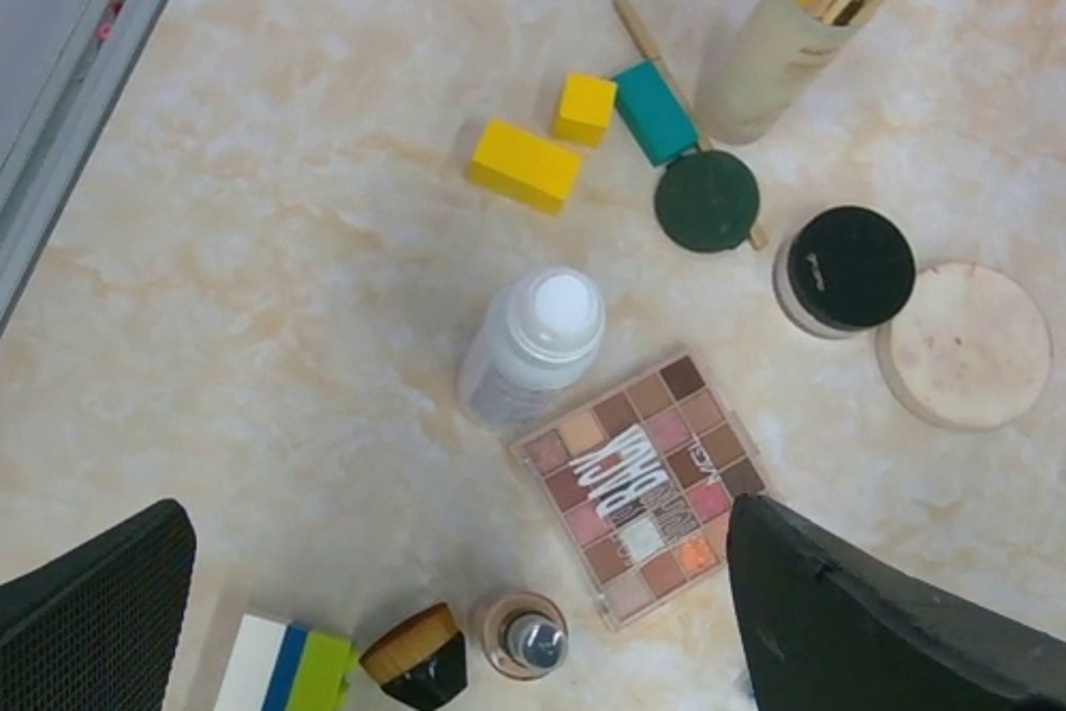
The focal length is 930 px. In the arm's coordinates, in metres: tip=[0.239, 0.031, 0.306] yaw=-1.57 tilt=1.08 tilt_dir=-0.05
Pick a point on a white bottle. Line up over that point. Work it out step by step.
White bottle: pixel (535, 344)
Going straight down, the gripper lands at: (398, 570)
Offset right in the picture ≈ 0.039 m
Offset up in the picture ≈ 0.070 m
Picture right, in the arm's axes = (cos(yaw), sin(yaw)) = (cos(-1.57), sin(-1.57)) = (0.001, -1.000)
Picture up, in the arm's axes = (-sin(yaw), cos(yaw)) = (1.000, 0.001)
Move = offset right × picture right + offset up × picture up = 0.039 × (0.001, -1.000) + 0.070 × (1.000, 0.001) = (0.070, -0.039) m
Target = tip + move = (0.239, 0.031) + (0.070, -0.039) = (0.309, -0.008) m
Length of the move = √(0.070² + (-0.039)²) = 0.080 m
Already lined up (within 0.02 m)? 0.080 ≥ 0.02, so no
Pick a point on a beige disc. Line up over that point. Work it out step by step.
Beige disc: pixel (962, 346)
Going straight down, the gripper lands at: (398, 570)
Offset right in the picture ≈ 0.281 m
Offset up in the picture ≈ 0.111 m
Picture right, in the arm's axes = (cos(yaw), sin(yaw)) = (cos(-1.57), sin(-1.57)) = (0.001, -1.000)
Picture up, in the arm's axes = (-sin(yaw), cos(yaw)) = (1.000, 0.001)
Move = offset right × picture right + offset up × picture up = 0.281 × (0.001, -1.000) + 0.111 × (1.000, 0.001) = (0.111, -0.281) m
Target = tip + move = (0.239, 0.031) + (0.111, -0.281) = (0.350, -0.250) m
Length of the move = √(0.111² + (-0.281)²) = 0.302 m
Already lined up (within 0.02 m)? 0.302 ≥ 0.02, so no
